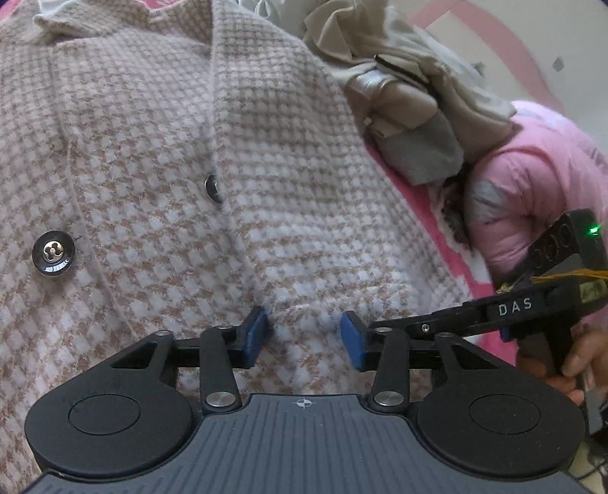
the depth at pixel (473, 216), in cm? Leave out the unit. 41.8
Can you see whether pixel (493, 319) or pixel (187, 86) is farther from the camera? pixel (187, 86)
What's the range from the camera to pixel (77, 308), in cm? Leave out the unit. 9.9
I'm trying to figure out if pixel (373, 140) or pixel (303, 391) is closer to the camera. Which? pixel (303, 391)
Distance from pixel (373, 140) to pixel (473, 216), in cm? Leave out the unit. 21.5
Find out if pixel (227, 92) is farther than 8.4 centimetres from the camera yes
